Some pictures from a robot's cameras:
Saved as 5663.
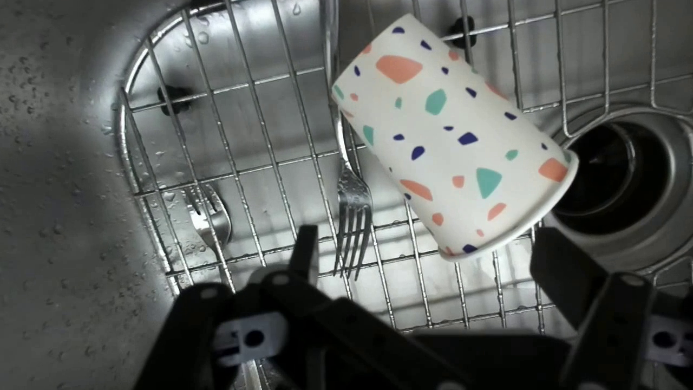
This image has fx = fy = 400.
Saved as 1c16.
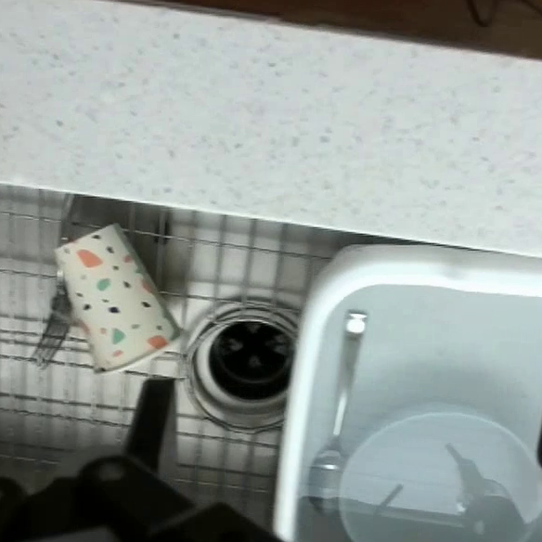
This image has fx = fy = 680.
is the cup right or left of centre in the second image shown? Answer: left
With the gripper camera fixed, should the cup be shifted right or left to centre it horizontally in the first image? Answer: left
